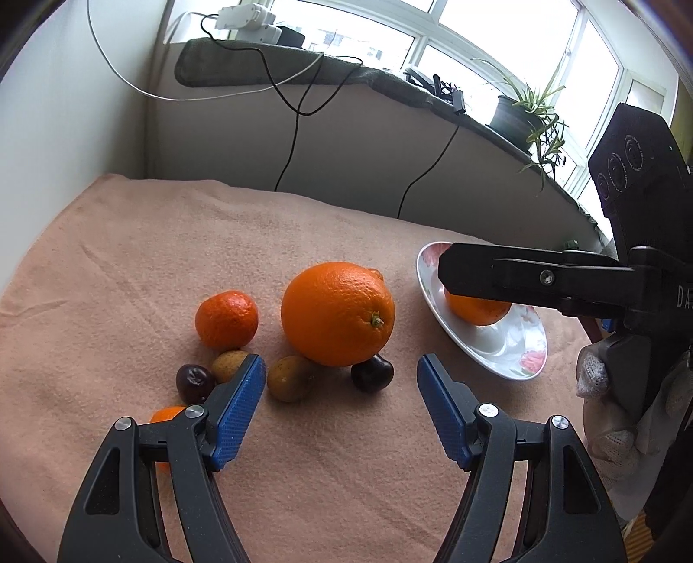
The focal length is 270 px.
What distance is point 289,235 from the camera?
25.1cm

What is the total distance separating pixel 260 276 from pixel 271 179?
10.95 inches

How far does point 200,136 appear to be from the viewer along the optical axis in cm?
33.9

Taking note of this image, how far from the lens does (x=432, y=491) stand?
4.84 inches

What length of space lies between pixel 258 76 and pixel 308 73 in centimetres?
7.5

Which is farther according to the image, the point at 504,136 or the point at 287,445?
the point at 504,136

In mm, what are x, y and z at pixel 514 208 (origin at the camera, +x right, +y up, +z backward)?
(436, 202, -547)

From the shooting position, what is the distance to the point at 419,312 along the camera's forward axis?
239 mm

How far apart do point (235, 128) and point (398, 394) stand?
423mm

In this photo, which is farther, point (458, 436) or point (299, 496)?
point (299, 496)

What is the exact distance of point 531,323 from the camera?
0.818ft

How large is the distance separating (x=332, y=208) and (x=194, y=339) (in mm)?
231

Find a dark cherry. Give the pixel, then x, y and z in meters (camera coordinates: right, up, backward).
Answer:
(195, 383), at (-0.076, -0.050, -0.117)

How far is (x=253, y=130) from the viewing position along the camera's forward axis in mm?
351

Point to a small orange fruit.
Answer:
[167, 415]

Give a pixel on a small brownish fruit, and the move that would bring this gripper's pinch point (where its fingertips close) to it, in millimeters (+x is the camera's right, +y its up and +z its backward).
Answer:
(228,366), offset (-62, -8, -2)

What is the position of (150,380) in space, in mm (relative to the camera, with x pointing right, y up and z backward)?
(-113, -54, -121)

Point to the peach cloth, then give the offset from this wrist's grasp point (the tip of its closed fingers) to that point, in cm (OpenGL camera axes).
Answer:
(173, 243), offset (-14.6, 7.4, -6.7)

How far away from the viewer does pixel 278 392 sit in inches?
5.48

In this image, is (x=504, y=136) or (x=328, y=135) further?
(x=504, y=136)

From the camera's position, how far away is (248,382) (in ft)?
0.310

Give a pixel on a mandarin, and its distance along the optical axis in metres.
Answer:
(226, 319), 0.137 metres

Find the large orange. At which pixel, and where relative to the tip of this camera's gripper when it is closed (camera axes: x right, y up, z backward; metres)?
(338, 319), offset (-0.001, 0.019, 0.000)
